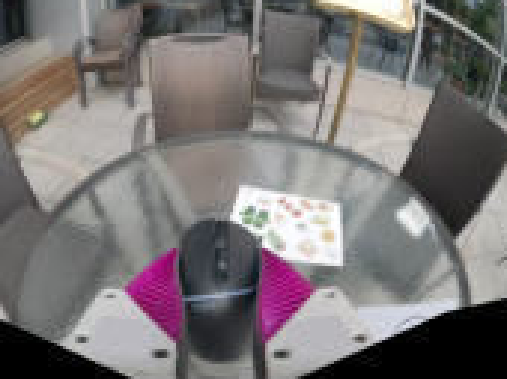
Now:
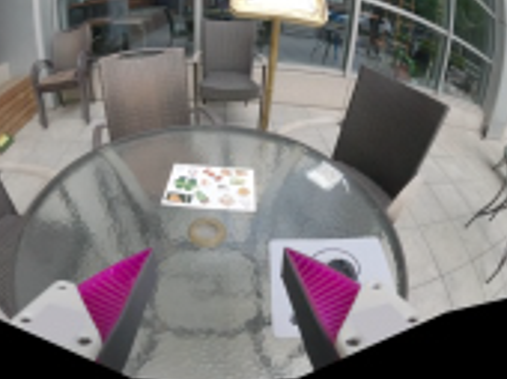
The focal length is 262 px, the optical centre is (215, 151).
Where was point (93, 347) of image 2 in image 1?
on the gripper
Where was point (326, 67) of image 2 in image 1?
[385, 74]
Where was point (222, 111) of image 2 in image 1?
[277, 110]
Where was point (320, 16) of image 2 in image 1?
[406, 20]
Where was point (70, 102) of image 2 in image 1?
[113, 84]
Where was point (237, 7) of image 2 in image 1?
out of view
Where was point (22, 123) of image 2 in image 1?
[59, 101]
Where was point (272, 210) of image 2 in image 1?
[361, 264]
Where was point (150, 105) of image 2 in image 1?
[204, 98]
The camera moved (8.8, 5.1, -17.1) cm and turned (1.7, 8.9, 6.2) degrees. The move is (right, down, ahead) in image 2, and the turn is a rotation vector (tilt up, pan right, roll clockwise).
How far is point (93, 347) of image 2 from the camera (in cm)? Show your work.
Match in image 1: it moves with the camera, so can't triangulate
Depth by eye ≈ 5.8 cm
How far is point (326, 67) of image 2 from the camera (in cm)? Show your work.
Match in image 1: (385, 74)
Lens distortion: too large to triangulate
Depth by eye ≈ 291.0 cm
